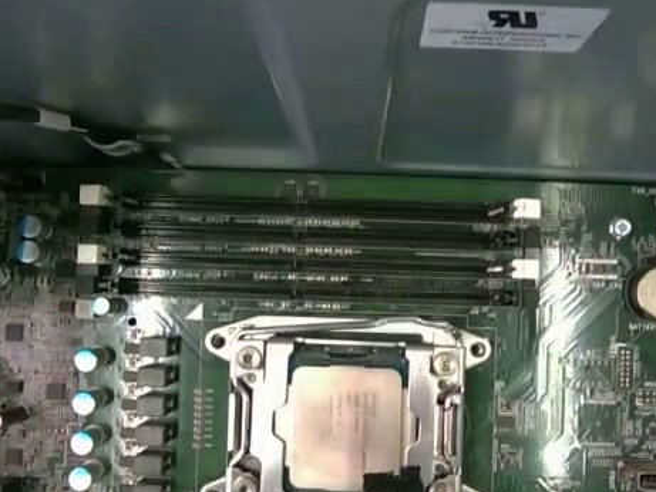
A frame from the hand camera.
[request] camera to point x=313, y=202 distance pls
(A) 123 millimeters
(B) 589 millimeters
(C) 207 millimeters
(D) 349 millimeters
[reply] C
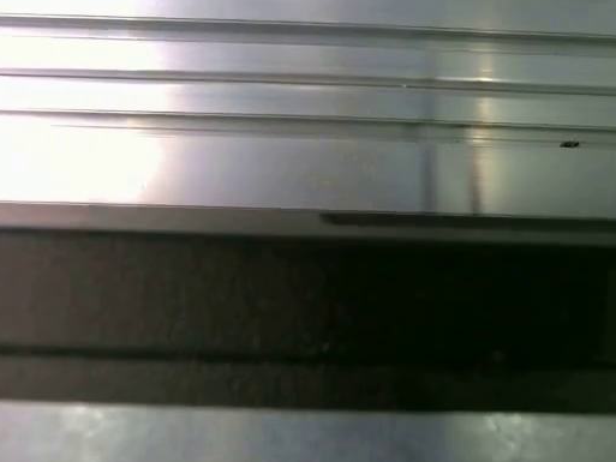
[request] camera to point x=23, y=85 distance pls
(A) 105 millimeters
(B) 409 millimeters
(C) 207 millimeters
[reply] C
